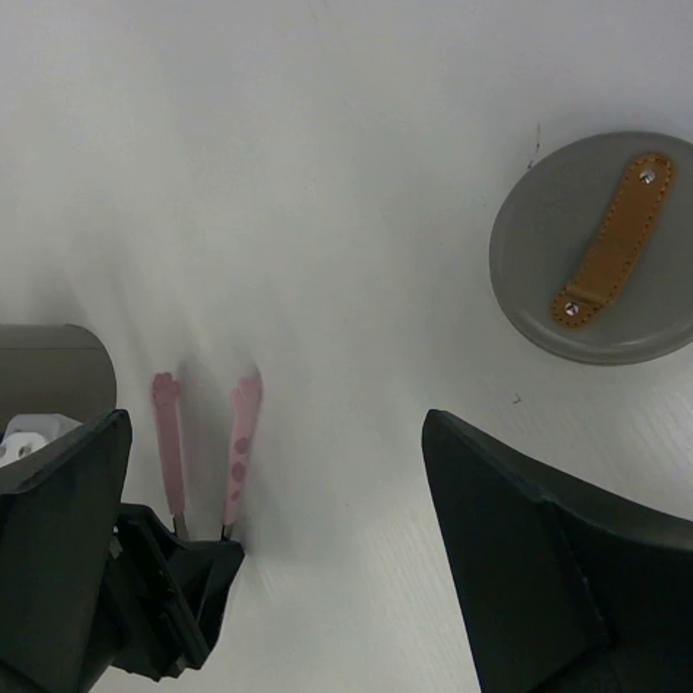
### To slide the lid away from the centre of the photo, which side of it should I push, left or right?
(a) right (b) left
(b)

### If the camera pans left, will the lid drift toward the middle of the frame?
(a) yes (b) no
(b)

